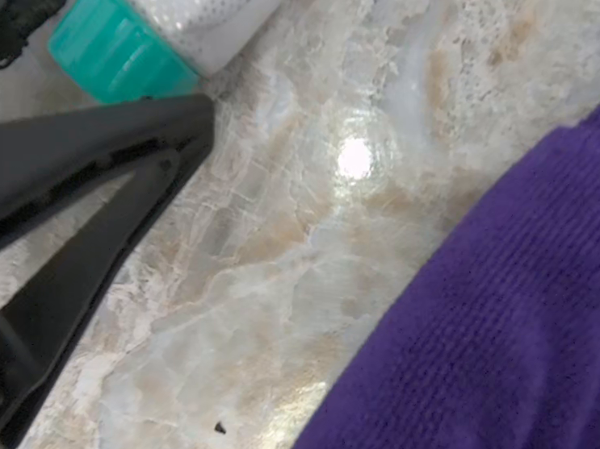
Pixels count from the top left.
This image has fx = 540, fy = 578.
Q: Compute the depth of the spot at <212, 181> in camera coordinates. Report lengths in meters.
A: About 0.154 meters
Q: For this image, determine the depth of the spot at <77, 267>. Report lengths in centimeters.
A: About 12.6 centimeters
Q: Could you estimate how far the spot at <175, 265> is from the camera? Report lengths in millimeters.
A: About 157 millimeters
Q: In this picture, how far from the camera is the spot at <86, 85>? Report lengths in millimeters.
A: About 132 millimeters
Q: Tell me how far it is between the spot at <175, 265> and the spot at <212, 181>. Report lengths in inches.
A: About 1.0 inches
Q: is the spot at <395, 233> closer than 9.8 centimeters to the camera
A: No
